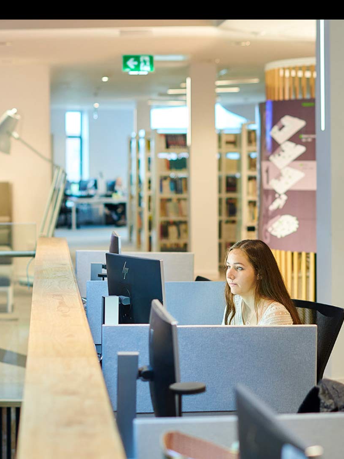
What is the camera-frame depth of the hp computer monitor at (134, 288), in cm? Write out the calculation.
Edges: (133, 256), (133, 323)
True span across the line of sight ≈ 26.2 cm
Span in the image = 323 − 256 = 67 px
Focal length ≈ 830 px
Distance = focal length × true span / span in the image = 830 × 26.2 / 67 = 324.6 cm
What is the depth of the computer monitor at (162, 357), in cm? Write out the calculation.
Edges: (158, 300), (164, 417)
True span across the line of sight ≈ 31.4 cm
Span in the image = √((164 − 158)² + (417 − 300)²) = 117 px
Distance = focal length × true span / span in the image = 830 × 31.4 / 117 = 222.8 cm
